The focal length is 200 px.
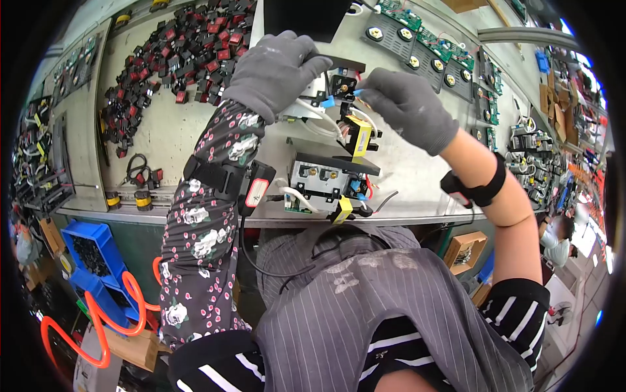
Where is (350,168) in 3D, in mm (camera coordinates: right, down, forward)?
(52, -49, 286)

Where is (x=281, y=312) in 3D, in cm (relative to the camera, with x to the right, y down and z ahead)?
(-3.8, 12.5, 20.1)

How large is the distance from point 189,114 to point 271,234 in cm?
37.6

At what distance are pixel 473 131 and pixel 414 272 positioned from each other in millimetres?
505

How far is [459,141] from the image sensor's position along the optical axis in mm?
179

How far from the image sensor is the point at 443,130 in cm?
17.8

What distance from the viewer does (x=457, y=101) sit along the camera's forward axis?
0.411 m

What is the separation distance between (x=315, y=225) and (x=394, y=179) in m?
0.226

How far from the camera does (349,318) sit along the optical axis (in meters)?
0.194

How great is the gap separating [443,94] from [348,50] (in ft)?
0.925

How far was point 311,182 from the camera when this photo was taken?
302 mm

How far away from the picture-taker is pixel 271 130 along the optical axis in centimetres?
38.1

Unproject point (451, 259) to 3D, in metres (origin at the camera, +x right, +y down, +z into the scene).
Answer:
(0.527, 0.223, 0.621)

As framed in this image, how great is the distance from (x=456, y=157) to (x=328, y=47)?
32.4 centimetres

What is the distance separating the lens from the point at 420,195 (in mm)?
504

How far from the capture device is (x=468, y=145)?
0.178 meters

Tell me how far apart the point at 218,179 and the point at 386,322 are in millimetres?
213

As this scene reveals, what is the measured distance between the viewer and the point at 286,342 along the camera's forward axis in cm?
16.3
